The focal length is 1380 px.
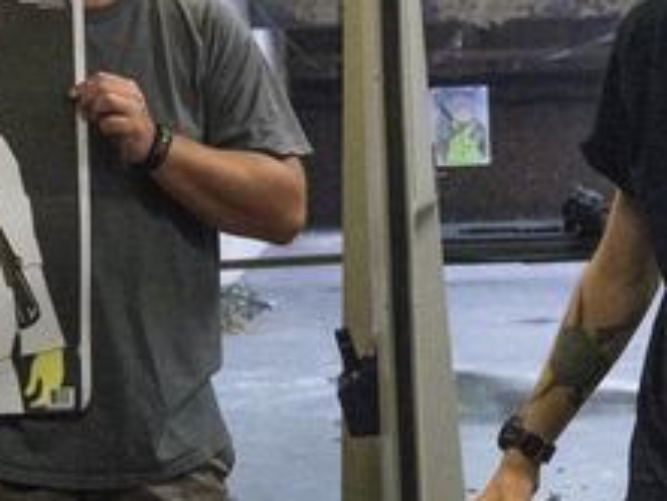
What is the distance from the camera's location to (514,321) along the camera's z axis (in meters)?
7.50

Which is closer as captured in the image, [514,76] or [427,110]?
[427,110]

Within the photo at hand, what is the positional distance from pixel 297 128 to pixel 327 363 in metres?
4.83

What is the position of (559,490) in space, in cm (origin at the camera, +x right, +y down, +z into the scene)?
(69, 73, 420)

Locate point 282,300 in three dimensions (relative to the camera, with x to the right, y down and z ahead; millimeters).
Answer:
(-305, 297, 8268)

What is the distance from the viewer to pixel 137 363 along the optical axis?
60.7 inches

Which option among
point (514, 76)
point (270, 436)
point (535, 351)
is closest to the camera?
point (270, 436)

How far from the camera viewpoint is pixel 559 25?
26.7 feet

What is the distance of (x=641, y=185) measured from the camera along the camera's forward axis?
122 centimetres

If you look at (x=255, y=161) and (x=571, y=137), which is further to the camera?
(x=571, y=137)

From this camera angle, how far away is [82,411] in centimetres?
153

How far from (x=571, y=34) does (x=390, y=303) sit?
265 inches

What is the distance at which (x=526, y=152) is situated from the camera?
27.1 ft

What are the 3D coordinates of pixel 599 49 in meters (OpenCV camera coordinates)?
(1.57, -1.18, 8.04)

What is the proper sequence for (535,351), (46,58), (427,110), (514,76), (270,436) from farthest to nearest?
(514,76) > (535,351) > (270,436) > (427,110) > (46,58)

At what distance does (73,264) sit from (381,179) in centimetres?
43

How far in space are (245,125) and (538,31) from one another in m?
6.85

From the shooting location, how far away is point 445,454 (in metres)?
2.26

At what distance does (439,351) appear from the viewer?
2.25 m

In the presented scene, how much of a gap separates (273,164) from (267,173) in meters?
0.02

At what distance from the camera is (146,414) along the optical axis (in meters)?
1.54

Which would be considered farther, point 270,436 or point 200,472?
point 270,436

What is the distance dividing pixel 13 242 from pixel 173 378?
0.23m
